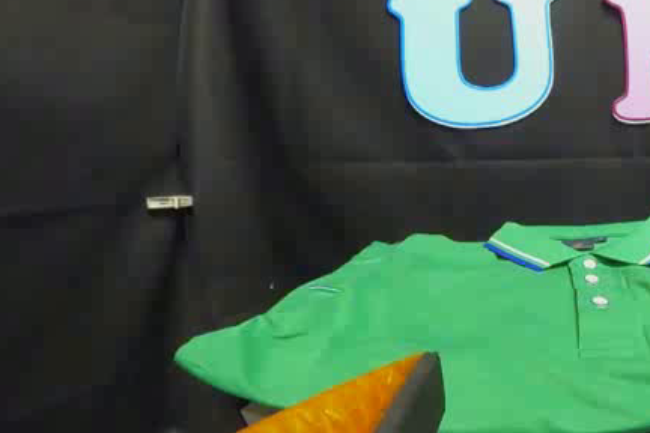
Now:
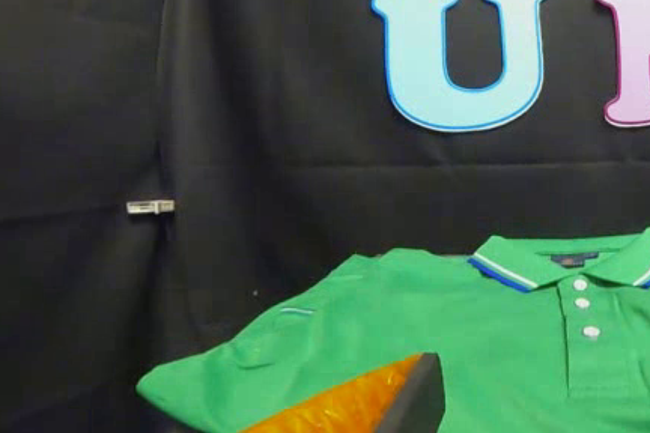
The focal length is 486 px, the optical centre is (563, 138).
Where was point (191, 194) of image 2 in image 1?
[210, 189]
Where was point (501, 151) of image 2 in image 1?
[514, 147]
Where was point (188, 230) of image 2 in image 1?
[207, 225]
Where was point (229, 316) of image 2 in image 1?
[247, 308]
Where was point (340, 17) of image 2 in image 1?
[357, 18]
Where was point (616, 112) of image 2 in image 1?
[624, 109]
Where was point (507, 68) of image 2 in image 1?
[519, 66]
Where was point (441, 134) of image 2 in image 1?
[456, 131]
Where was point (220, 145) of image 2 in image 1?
[239, 141]
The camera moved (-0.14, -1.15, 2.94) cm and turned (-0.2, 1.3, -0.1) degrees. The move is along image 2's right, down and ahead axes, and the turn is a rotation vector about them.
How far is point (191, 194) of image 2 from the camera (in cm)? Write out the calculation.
Same point in image 1: (210, 189)
Lens distortion: too large to triangulate
Depth by eye ≈ 70.8 cm
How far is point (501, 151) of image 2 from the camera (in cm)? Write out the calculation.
Same point in image 1: (514, 147)
Lens distortion: small
With the camera's turn undone = (514, 147) rotated by (0.2, -1.3, 0.1) degrees = (503, 145)
Shift in y = 145 - 151 = -6 px, too small to triangulate
Depth by eye ≈ 83.5 cm
